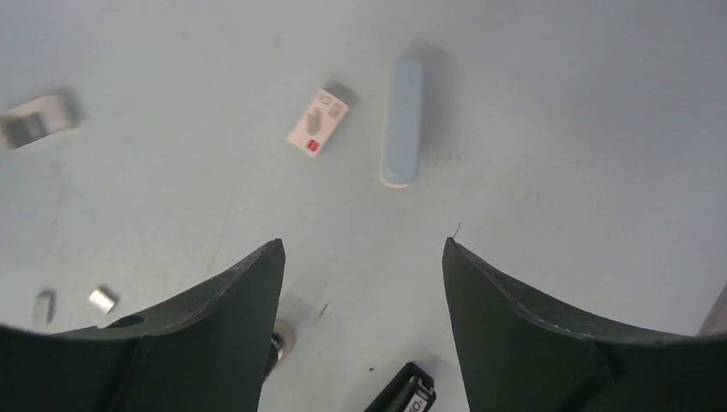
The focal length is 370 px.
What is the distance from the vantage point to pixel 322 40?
0.335 meters

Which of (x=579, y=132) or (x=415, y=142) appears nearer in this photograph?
(x=415, y=142)

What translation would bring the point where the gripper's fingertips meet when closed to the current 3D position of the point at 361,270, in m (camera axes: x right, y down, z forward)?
(-0.003, 0.043, 0.192)

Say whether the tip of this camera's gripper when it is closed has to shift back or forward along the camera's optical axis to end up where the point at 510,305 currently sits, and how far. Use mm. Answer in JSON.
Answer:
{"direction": "back", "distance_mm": 66}

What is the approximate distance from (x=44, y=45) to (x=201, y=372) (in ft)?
1.360

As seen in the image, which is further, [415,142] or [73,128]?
[73,128]

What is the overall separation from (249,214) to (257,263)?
0.241m

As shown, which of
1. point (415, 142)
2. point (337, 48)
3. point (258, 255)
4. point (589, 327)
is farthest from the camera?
point (337, 48)

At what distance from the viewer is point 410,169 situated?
288mm

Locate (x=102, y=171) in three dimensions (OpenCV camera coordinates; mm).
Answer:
(-245, -32, 340)

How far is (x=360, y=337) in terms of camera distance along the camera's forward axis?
34.3 centimetres

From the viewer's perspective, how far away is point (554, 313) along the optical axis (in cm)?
7.8

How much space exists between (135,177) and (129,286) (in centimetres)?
10.2

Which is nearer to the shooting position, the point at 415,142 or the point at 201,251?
the point at 415,142

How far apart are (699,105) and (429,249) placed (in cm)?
28.0

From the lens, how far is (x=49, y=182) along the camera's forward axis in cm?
34.1

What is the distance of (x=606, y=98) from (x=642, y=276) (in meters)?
0.169

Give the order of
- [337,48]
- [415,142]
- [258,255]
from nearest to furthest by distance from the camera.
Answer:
[258,255] < [415,142] < [337,48]

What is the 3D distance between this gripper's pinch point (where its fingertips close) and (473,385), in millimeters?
64

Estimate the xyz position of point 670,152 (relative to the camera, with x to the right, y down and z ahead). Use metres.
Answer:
(0.280, -0.050, 0.337)

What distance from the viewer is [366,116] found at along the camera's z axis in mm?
337

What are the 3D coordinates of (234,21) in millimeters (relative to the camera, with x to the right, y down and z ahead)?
(-121, -169, 335)

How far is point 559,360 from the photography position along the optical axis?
0.060 m

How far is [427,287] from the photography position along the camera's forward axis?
1.121 feet

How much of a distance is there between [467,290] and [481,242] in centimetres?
23.9

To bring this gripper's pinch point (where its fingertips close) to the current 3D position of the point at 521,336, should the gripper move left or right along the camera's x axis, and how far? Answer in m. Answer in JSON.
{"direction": "right", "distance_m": 0.033}

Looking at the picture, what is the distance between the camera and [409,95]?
29.8 centimetres
